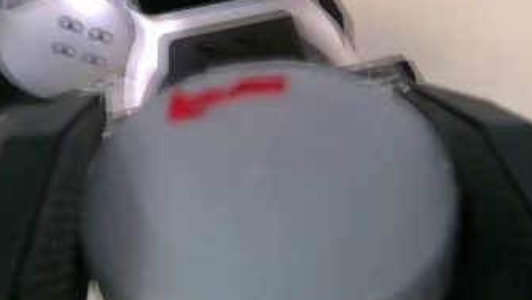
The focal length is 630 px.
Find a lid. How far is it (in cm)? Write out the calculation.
Position in the image: (269, 206)
Opposite edges: (85, 226), (454, 226)
Size in the image = 454 - 85 = 369 px
True size ≈ 4.5 cm
Distance = focal length × true size / size in the image = 630 × 4.5 / 369 = 7.7 cm
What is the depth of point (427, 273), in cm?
7.0
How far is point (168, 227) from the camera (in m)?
0.074
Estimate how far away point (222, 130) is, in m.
0.084
